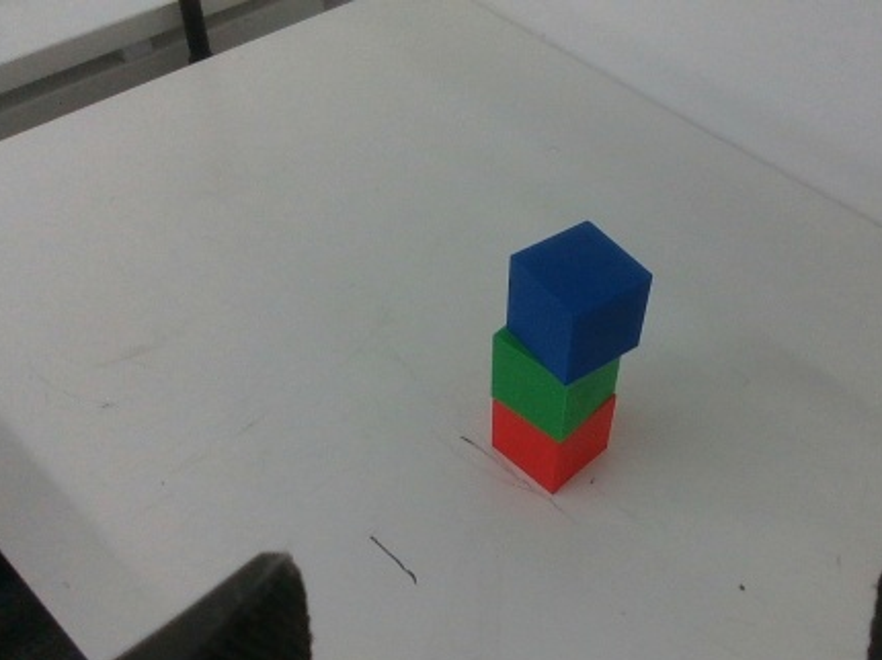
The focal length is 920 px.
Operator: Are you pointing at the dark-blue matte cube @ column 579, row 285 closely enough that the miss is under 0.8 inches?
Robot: no
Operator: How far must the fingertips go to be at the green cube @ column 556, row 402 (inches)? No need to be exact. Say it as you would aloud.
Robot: fourteen inches
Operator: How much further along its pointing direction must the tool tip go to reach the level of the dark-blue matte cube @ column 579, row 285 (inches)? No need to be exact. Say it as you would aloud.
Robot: thirteen inches
